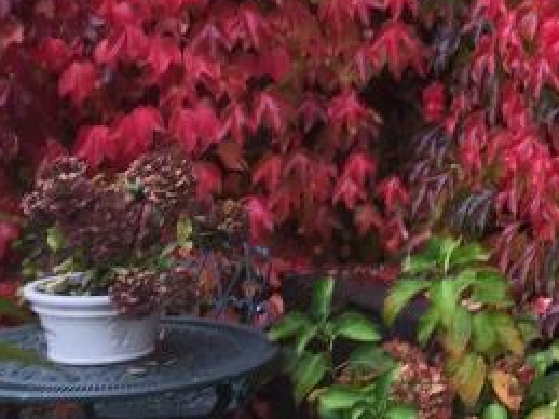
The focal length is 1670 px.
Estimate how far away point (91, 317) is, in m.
4.00
